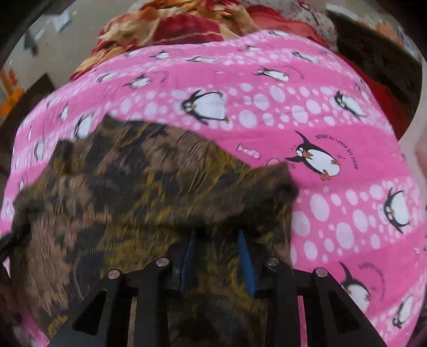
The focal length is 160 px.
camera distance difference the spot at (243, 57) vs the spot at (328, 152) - 0.08 metres
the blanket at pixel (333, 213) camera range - 0.12 metres
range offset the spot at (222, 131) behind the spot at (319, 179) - 0.03 metres
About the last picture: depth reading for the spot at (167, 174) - 0.13 metres
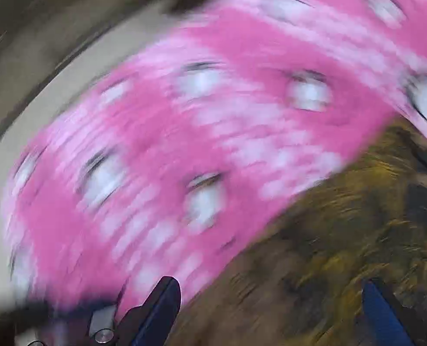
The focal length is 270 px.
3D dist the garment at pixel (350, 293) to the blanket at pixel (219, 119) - 0.18 metres
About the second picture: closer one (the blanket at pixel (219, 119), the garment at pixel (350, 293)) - The garment
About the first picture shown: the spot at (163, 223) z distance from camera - 0.11 metres
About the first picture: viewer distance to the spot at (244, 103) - 0.17 metres
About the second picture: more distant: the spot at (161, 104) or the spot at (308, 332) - The spot at (161, 104)
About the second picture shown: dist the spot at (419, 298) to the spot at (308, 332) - 0.08 metres
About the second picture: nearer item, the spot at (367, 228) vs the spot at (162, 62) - The spot at (367, 228)
